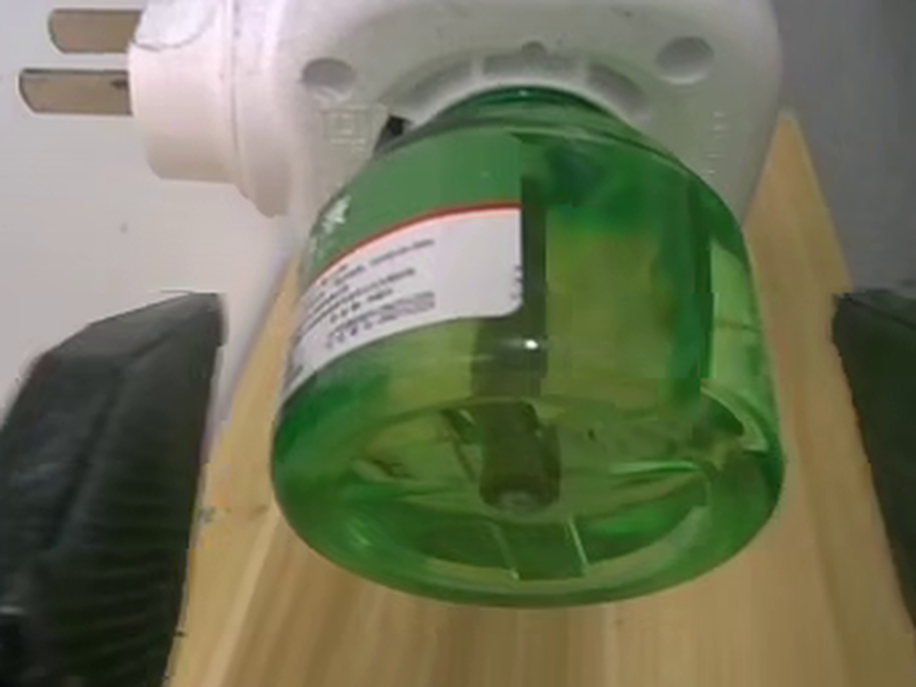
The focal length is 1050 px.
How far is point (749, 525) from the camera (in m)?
0.095
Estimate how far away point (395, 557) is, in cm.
9.9
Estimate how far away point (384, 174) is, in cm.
9.3
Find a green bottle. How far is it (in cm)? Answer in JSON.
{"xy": [531, 408], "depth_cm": 8.1}
